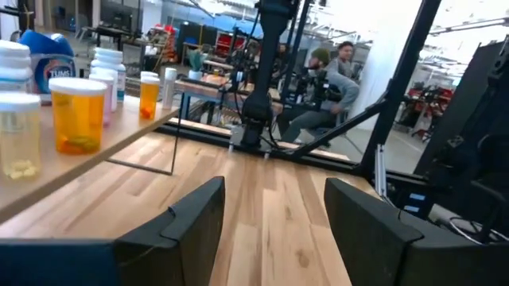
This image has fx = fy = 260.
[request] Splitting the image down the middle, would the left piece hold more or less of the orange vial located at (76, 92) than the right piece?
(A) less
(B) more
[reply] B
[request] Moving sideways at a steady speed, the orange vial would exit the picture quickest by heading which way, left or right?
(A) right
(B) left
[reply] B
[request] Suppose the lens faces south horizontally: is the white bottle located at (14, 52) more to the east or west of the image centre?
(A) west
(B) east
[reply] B
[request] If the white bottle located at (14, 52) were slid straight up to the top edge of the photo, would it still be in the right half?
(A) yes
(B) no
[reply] B
